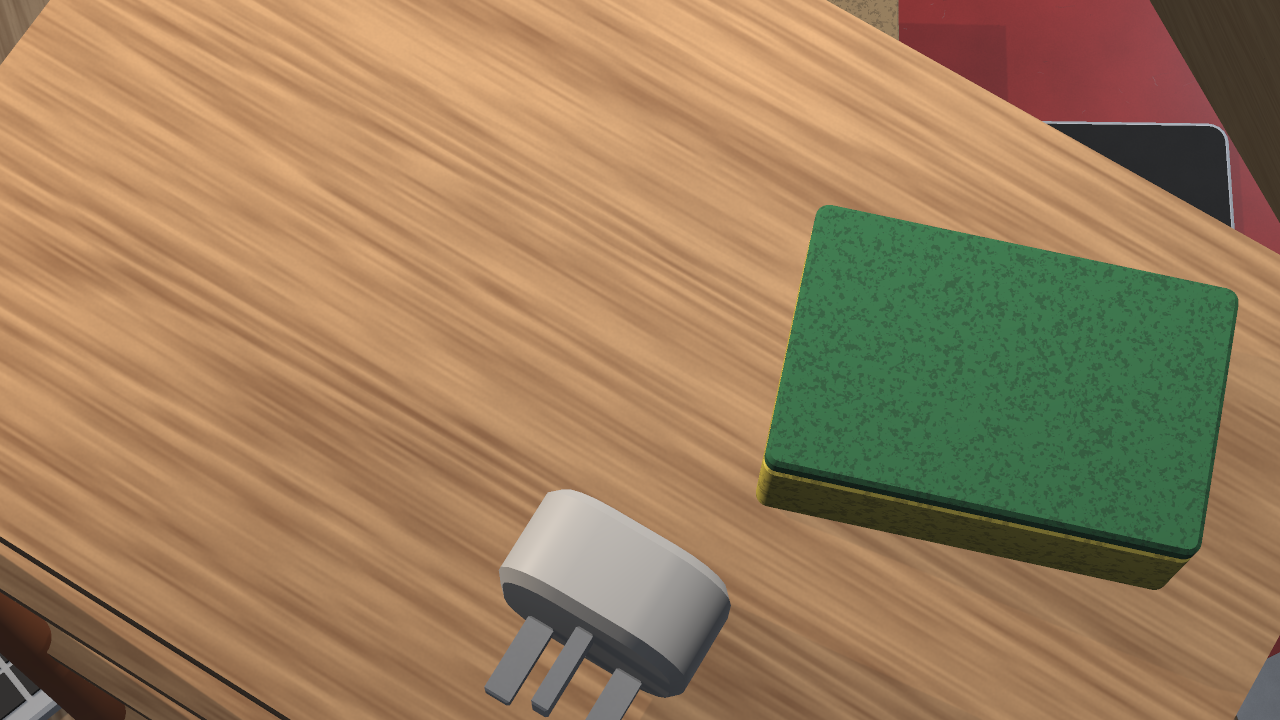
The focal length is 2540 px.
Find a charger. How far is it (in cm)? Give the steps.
Location: (605, 606)
Opposite edges: (499, 569), (688, 683)
Size in the image = sqrt((688 - 499)^2 + (683 - 569)^2) = 221 px
Physical size ≈ 4.6 cm
Depth = focal length * physical size / size in the image = 2540 * 4.6 / 221 = 52.9 cm
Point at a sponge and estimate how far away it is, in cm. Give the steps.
Location: (1000, 398)
Opposite edges: (785, 353), (1216, 444)
Size in the image = sqrt((1216 - 785)^2 + (444 - 353)^2) = 441 px
Physical size ≈ 9.3 cm
Depth = focal length * physical size / size in the image = 2540 * 9.3 / 441 = 53.6 cm
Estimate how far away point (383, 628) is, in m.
0.558
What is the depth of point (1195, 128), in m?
1.225
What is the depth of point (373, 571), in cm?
56.1
